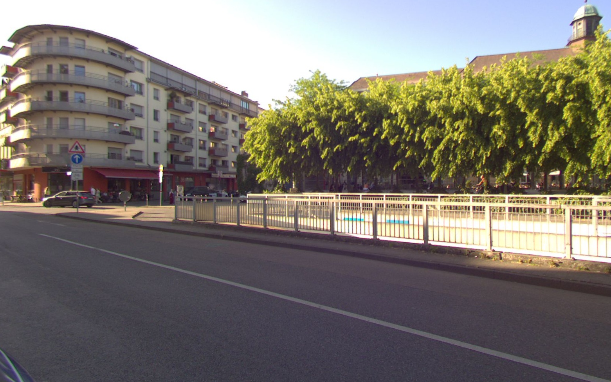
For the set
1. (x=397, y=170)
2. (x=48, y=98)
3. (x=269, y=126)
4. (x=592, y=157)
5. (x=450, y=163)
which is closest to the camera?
(x=592, y=157)

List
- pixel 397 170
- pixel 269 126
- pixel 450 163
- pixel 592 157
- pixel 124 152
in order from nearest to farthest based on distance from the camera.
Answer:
1. pixel 592 157
2. pixel 450 163
3. pixel 397 170
4. pixel 269 126
5. pixel 124 152

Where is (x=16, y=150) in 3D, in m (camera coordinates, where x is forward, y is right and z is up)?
(49.68, -35.43, 4.91)

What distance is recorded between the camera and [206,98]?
64.1 meters

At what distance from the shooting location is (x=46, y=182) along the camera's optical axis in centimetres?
4311

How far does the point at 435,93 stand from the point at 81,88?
38.9 meters

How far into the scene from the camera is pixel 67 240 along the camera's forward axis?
12433mm

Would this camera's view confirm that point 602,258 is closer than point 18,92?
Yes

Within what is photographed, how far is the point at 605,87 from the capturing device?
14231mm

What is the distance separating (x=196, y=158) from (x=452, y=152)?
4894cm

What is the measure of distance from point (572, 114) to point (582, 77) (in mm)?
1594

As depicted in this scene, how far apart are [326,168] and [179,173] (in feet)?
126

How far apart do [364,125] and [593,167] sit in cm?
1116

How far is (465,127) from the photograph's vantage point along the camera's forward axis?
18298 mm

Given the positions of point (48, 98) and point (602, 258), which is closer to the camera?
point (602, 258)

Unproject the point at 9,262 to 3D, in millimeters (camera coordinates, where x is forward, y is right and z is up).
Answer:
(8646, -6240, -1452)

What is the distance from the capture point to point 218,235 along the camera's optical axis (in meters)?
12.4

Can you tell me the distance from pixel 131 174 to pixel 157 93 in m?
12.4

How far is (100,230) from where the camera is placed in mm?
15862

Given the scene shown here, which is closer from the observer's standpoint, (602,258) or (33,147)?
(602,258)

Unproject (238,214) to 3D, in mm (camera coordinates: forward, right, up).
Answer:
(13127, -2203, -756)

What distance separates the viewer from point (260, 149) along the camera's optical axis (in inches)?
1003

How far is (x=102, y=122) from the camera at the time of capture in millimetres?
45053
